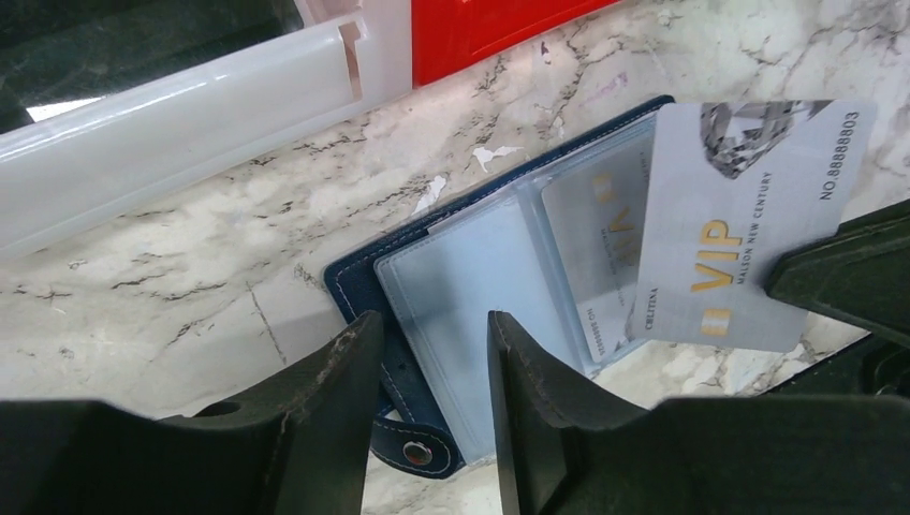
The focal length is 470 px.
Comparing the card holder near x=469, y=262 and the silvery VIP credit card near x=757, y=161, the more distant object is the card holder.
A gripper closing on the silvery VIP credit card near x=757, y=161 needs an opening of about fifty-four millimetres.
